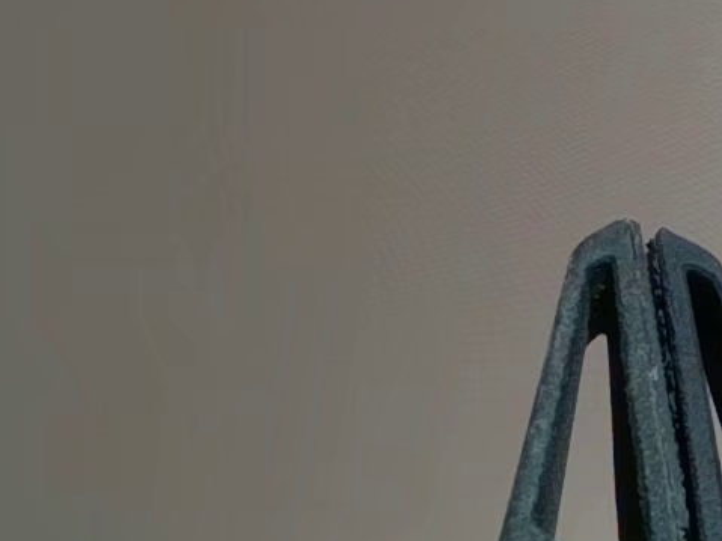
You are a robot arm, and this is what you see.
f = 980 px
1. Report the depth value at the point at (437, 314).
52.4 centimeters
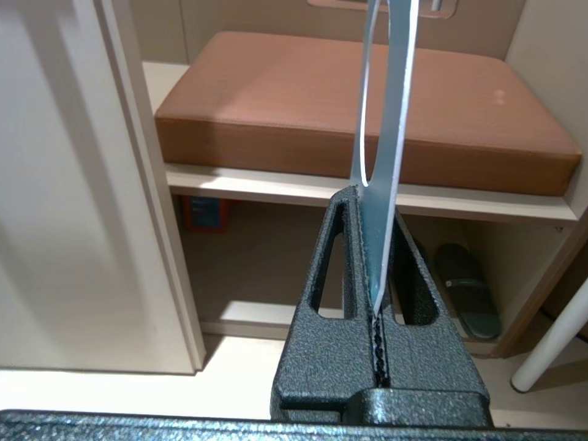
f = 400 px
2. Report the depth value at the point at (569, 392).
81.6 centimeters
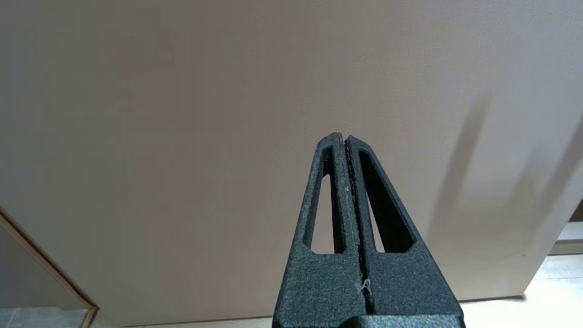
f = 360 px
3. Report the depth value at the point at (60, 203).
57.8 centimeters
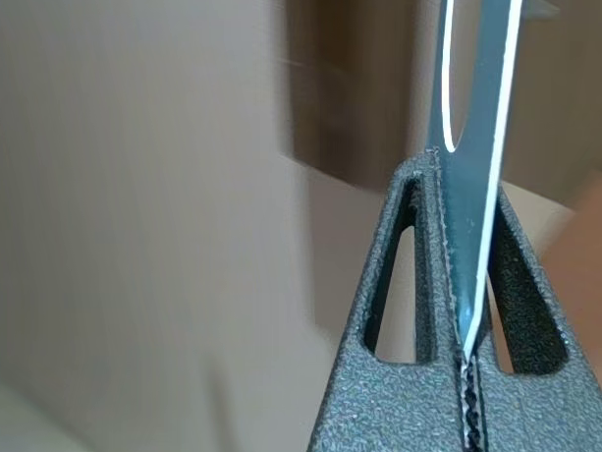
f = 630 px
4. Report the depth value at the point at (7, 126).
63.0 centimeters
